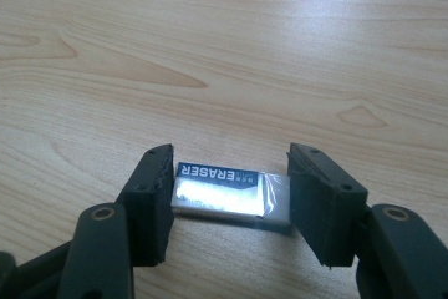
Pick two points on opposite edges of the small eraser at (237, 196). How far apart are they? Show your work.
Actual span ≈ 3.7 cm
Edges: (174, 188), (289, 204)
Span in pixels = √((289 − 174)² + (204 − 188)²) = 116 px
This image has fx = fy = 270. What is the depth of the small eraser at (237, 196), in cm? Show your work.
Distance from the camera = focal length × actual span / span in pixels = 270 × 3.7 / 116 = 8.6 cm
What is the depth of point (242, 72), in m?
0.134
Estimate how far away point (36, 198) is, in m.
0.111
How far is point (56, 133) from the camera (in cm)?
12.3
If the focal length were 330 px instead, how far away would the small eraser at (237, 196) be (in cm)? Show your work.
Distance from the camera = focal length × actual span / span in pixels = 330 × 3.7 / 116 = 10.5 cm
